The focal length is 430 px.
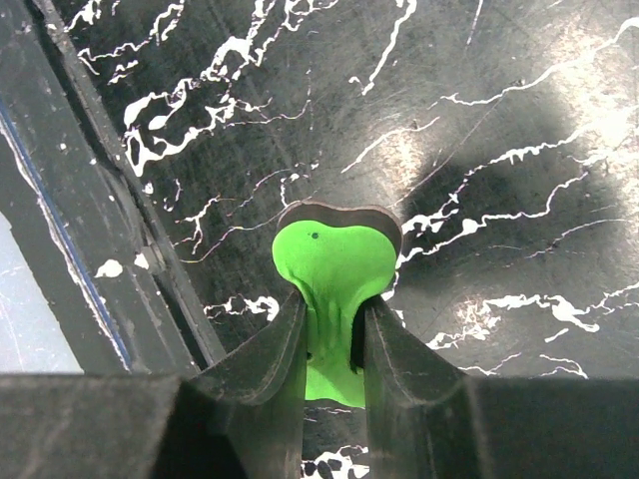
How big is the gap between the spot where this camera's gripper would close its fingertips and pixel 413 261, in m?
0.080

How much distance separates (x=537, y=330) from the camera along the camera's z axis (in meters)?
0.195

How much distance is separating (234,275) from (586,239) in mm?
189

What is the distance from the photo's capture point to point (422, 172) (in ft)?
0.660

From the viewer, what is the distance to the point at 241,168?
0.246m

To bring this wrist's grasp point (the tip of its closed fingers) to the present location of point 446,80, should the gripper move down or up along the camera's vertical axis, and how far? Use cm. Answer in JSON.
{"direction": "up", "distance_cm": 8.9}

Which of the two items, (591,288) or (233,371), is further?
(591,288)

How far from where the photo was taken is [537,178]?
7.08 inches

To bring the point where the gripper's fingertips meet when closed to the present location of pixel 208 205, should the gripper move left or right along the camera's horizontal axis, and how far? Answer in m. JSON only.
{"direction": "left", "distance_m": 0.066}

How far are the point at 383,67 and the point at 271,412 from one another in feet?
0.552

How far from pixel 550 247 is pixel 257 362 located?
152mm

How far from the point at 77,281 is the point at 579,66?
34.5 cm

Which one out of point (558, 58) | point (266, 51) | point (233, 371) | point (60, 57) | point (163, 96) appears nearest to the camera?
point (233, 371)

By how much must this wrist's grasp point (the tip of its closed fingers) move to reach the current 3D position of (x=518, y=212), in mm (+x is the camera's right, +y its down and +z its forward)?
(88, -31, 37)

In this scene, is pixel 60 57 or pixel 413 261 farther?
pixel 60 57

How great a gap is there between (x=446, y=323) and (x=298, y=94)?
0.451 ft

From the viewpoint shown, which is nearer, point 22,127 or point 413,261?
point 413,261

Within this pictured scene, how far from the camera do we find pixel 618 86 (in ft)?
0.524

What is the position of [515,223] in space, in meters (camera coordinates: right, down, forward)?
(0.087, -0.007, 0.188)

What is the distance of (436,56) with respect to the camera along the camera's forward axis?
186 millimetres

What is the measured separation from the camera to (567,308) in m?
0.187

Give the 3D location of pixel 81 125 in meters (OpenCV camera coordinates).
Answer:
(-0.160, -0.077, 0.298)

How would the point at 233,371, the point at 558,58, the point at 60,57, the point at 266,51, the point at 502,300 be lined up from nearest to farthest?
1. the point at 233,371
2. the point at 558,58
3. the point at 502,300
4. the point at 266,51
5. the point at 60,57

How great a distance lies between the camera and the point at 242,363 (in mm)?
85

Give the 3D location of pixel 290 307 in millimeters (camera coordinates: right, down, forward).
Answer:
(-8, 20, 124)

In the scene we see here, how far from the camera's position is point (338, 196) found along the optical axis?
223 millimetres

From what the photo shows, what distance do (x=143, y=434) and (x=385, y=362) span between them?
5.9cm
